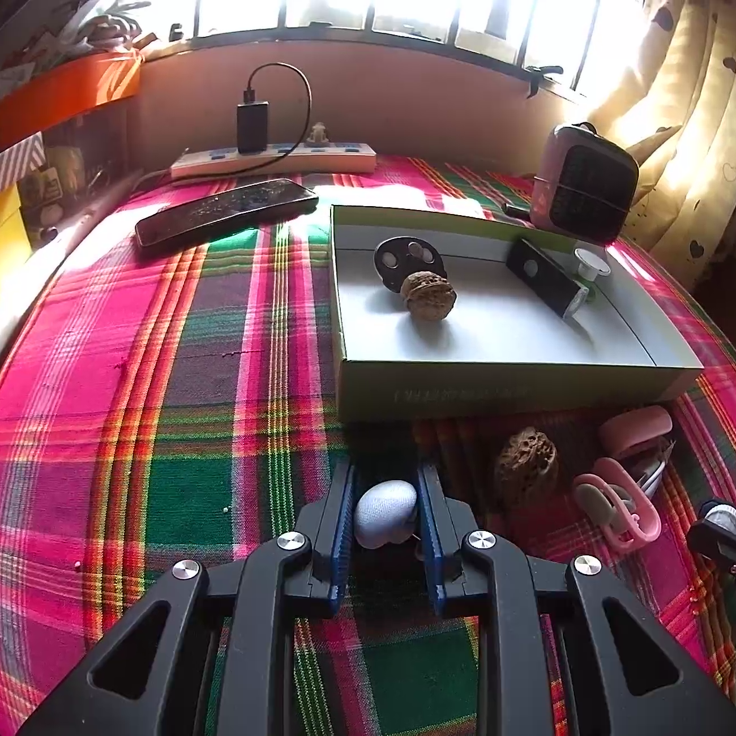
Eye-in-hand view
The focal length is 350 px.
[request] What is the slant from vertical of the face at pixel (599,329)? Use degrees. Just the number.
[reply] 89
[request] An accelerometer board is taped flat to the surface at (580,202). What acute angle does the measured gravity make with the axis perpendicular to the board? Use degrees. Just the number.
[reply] 86
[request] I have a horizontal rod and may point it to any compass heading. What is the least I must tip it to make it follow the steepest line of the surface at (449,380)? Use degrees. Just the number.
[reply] 88
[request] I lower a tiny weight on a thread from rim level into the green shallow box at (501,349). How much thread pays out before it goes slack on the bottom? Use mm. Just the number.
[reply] 36
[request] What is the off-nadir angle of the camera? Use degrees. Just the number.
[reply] 42
